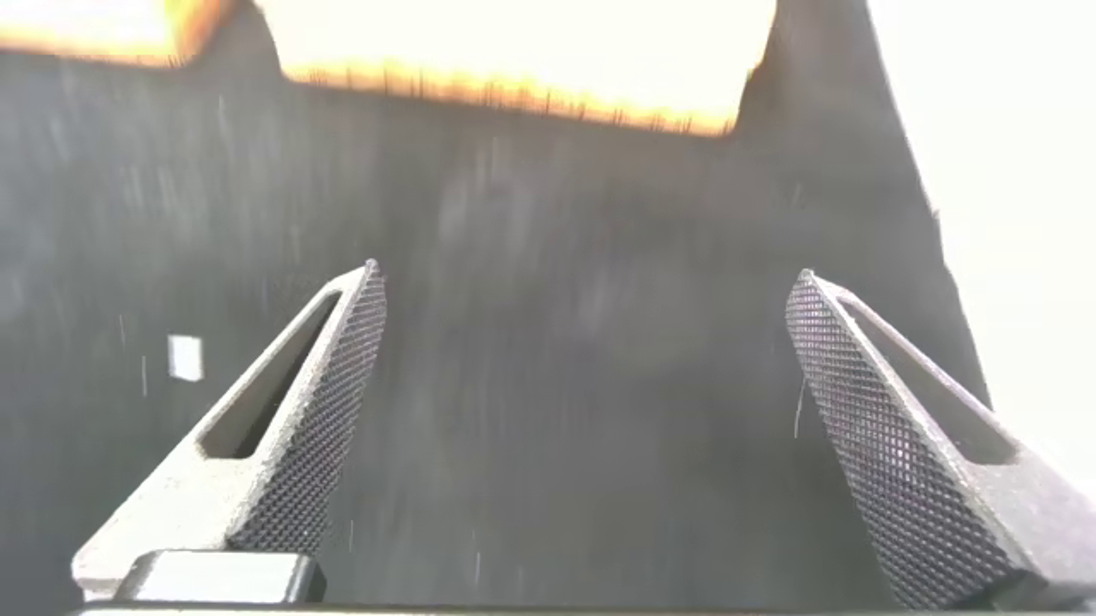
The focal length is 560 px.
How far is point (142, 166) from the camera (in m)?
0.418
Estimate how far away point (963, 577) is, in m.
0.077
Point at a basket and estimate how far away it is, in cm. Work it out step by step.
Position in the image: (512, 69)
Edge pixels: (283, 68), (752, 68)
Size in pixels = 752 − 283 = 469 px
True size ≈ 38.4 cm
Depth = focal length × true size ÷ size in pixels = 560 × 38.4 ÷ 469 = 45.9 cm
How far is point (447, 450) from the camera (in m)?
0.314
